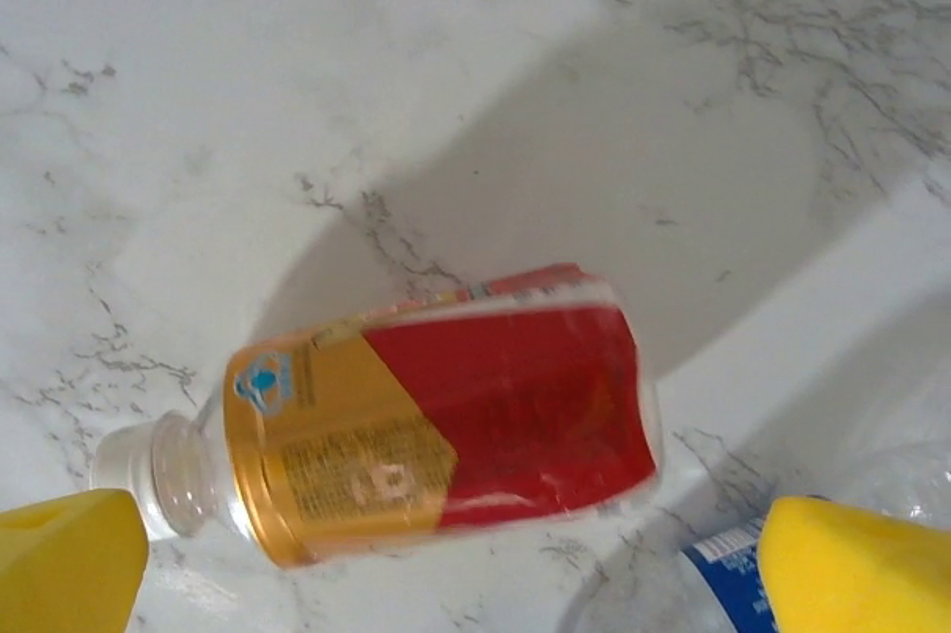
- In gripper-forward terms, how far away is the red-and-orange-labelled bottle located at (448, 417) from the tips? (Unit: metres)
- The red-and-orange-labelled bottle located at (448, 417) is 0.03 m ahead.
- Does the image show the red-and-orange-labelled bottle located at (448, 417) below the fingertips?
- No.
